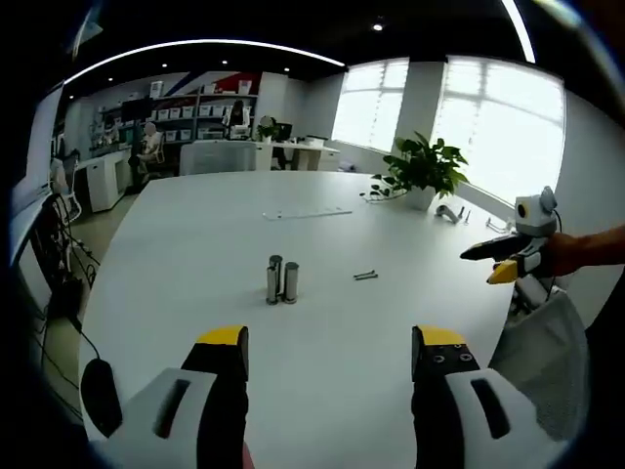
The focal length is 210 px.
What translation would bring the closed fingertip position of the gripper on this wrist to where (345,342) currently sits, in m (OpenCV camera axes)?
(0.022, 0.082, 0.138)

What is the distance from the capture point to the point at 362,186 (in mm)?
1103

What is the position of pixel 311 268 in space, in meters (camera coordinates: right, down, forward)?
(-0.029, 0.057, 0.387)

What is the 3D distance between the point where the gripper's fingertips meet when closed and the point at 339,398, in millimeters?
137

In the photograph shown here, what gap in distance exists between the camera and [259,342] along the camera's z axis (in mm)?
228

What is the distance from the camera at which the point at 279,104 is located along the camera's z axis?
447.1cm

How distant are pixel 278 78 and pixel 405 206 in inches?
215.30

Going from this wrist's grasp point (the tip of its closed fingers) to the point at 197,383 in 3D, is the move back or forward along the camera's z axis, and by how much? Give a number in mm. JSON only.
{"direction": "back", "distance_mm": 68}

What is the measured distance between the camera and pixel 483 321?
1.004 feet

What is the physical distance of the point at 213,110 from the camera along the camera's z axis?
11.971 ft

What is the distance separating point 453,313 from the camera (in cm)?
32.6

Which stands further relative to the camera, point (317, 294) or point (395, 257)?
point (395, 257)

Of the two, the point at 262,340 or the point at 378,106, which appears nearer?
the point at 262,340

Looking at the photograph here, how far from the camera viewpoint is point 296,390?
181mm

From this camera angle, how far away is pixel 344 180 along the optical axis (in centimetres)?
115.5

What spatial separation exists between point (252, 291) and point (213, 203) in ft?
1.33

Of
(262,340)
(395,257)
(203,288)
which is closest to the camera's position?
(262,340)

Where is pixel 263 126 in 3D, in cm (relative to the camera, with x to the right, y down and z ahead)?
(-104.6, -184.3, 293.1)

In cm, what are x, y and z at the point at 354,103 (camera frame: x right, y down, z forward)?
(54.7, -270.3, 346.3)

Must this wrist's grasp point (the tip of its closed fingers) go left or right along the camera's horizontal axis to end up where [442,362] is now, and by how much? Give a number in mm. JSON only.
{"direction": "right", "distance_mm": 45}

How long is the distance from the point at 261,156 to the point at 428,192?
2.47 meters

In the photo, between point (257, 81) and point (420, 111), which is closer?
point (420, 111)

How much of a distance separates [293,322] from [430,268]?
0.36m

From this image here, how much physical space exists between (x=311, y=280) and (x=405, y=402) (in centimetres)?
24.9

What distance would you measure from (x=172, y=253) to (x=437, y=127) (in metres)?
3.01

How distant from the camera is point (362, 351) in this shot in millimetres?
243

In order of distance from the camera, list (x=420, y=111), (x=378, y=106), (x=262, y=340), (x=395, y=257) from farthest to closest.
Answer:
(x=378, y=106)
(x=420, y=111)
(x=395, y=257)
(x=262, y=340)
